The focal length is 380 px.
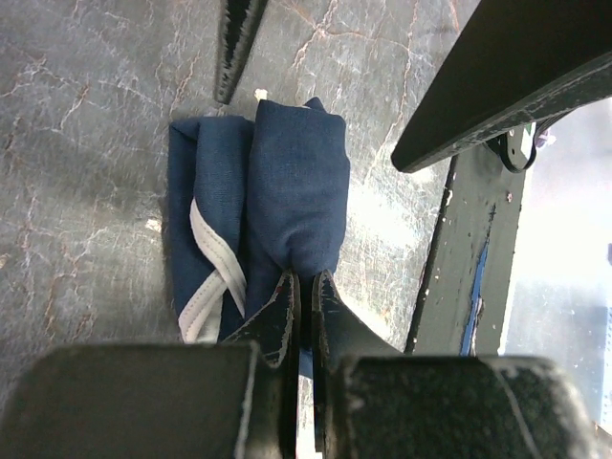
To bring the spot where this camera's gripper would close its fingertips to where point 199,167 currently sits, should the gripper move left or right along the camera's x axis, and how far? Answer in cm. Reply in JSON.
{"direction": "left", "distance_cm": 3.7}

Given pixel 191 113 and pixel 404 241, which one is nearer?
pixel 191 113

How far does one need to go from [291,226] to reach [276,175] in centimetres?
1.9

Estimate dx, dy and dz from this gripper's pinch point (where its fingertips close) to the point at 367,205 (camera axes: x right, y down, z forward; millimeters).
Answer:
(33, -33, 60)

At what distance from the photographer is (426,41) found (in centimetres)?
25.8

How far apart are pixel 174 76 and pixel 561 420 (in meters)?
0.15

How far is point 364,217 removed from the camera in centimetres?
20.8

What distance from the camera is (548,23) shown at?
86mm

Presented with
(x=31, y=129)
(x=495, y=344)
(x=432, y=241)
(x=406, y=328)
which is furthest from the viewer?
(x=495, y=344)

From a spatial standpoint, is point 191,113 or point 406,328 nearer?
point 191,113

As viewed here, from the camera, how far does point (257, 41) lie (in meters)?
0.17

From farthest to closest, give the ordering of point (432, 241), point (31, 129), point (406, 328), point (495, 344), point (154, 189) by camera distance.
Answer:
point (495, 344), point (432, 241), point (406, 328), point (154, 189), point (31, 129)

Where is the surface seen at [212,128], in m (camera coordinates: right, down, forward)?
(-0.035, -0.037, 0.134)

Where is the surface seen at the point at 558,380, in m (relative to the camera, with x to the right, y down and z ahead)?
(0.022, 0.013, 0.033)

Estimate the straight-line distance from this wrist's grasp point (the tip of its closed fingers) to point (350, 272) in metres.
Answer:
0.05

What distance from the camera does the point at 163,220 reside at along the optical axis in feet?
0.44

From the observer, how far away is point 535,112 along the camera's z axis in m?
0.10

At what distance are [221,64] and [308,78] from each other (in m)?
0.10

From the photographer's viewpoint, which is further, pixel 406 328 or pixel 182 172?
pixel 406 328

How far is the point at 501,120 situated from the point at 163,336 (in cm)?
12.8

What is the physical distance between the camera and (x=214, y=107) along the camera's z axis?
0.15 meters

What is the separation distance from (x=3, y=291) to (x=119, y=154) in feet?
0.17

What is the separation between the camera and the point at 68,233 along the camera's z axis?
4.56 inches

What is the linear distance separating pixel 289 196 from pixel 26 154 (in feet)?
0.26

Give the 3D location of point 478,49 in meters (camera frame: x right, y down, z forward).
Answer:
(0.048, -0.052, 0.107)

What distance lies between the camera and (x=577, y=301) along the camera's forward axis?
45.3 centimetres

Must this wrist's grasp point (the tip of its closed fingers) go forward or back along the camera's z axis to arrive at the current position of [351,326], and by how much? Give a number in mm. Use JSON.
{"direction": "back", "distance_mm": 60}
